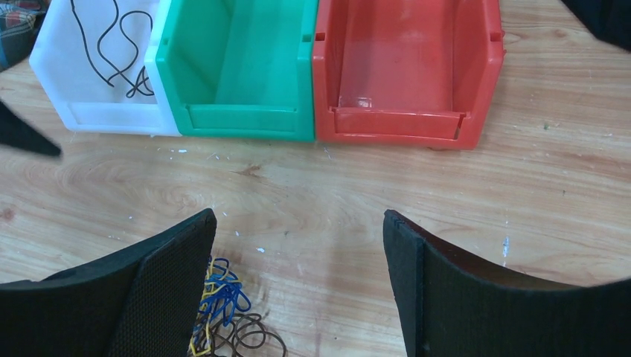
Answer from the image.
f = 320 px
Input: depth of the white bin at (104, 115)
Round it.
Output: It's roughly 29 cm from the lens.
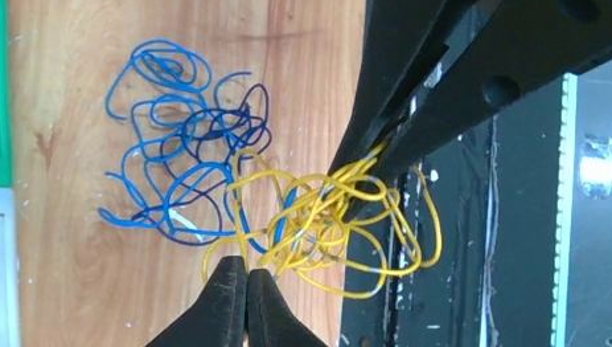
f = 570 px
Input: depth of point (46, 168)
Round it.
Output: It's roughly 35 cm from the lens.
